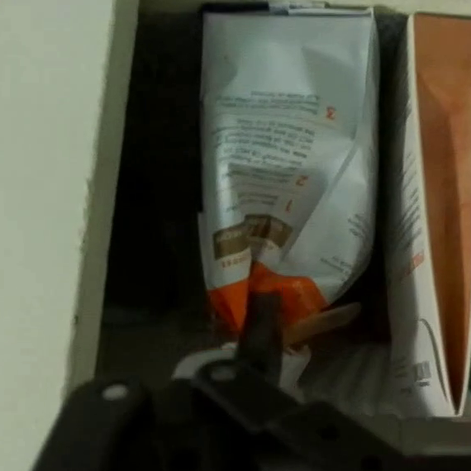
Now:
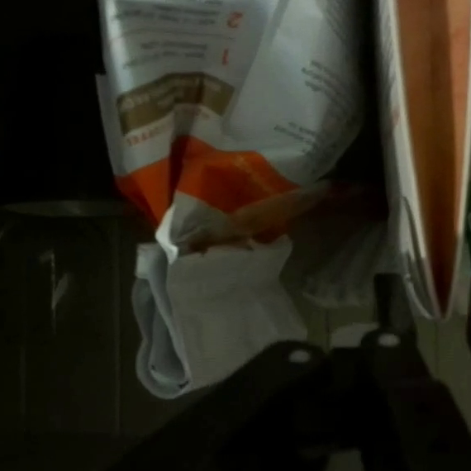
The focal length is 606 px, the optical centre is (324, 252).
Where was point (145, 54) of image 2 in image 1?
[239, 201]
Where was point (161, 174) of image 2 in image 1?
[242, 290]
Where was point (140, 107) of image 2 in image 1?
[233, 239]
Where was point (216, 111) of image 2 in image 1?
[278, 244]
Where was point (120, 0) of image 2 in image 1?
[231, 163]
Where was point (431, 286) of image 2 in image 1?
[447, 387]
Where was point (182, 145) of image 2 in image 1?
[252, 269]
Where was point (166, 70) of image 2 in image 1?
[246, 212]
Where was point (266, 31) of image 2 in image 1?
[326, 191]
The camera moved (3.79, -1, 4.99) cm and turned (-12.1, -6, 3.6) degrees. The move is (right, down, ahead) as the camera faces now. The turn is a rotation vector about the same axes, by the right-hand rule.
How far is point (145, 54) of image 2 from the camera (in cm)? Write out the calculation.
In image 1: (239, 201)
Lens distortion: small
Without the rotation = (239, 201) rotated by (12.1, 6, -3.6) degrees = (294, 73)
Parallax in x = 294 - 145 = 149 px
Pixels from centre = 294 - 324 = -30 px
Depth = (focal length × move right - pixels from centre × move ahead) / parallax = (606 × 3.79 - (-30) × 4.99) / 149 = (2296.74 - (-149.7)) / 149 = 2446.44 / 149 = 16.4 cm
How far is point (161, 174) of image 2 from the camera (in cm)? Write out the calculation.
In image 1: (242, 290)
Lens distortion: small
Without the rotation = (242, 290) rotated by (12.1, 6, -3.6) degrees = (304, 165)
Parallax in x = 304 - 161 = 143 px
Pixels from centre = 304 - 324 = -20 px
Depth = (focal length × move right - pixels from centre × move ahead) / parallax = (606 × 3.79 - (-20) × 4.99) / 143 = (2296.74 - (-99.8)) / 143 = 2396.54 / 143 = 16.8 cm
